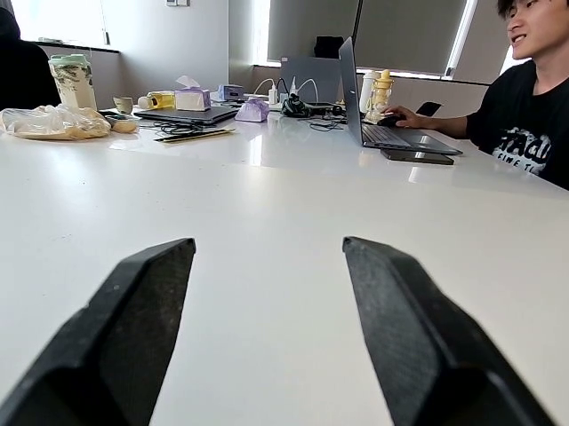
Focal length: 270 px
Is there an open laptop in this image? Answer yes or no.
Answer:
yes
Find how much deeper the spot at (234, 308) is than the spot at (127, 264) in this image. A rough figure will do. Tell me briefly.
Answer:
By about 11 centimeters.
